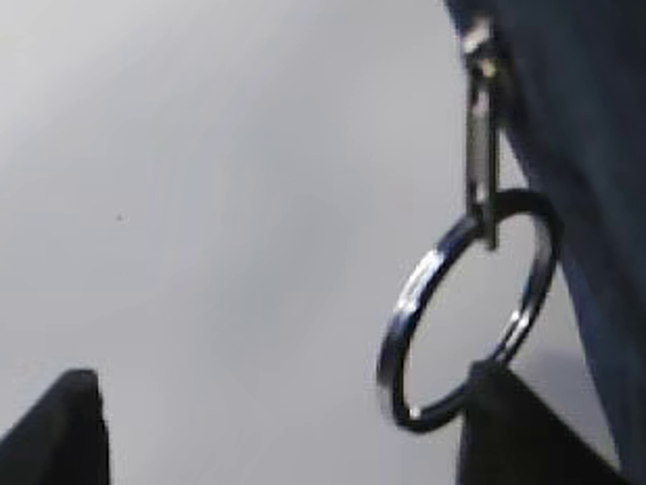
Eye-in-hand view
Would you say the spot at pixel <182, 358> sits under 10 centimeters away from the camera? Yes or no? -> no
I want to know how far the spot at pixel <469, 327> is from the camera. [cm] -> 20.1
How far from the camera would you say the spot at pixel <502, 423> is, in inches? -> 4.1
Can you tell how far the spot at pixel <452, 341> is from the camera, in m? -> 0.200
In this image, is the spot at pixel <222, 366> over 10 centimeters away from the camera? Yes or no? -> yes
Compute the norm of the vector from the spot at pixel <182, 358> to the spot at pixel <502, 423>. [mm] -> 127
